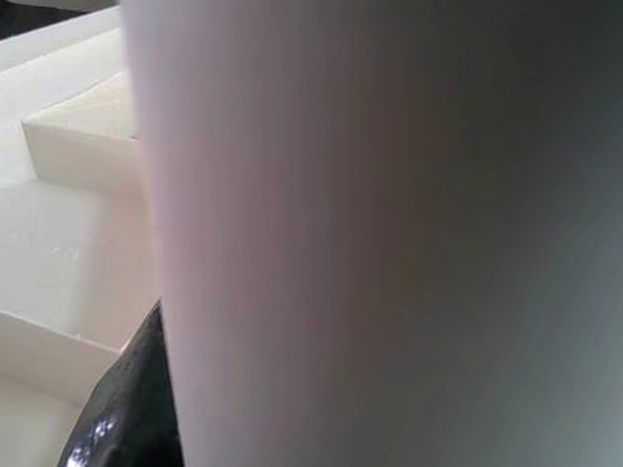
camera depth of the leg at x=396, y=213: 5 centimetres
the point at x=360, y=341 depth (from camera): 5 centimetres
range to the point at x=141, y=425: 6 centimetres
estimated depth of the point at x=539, y=230: 5 centimetres
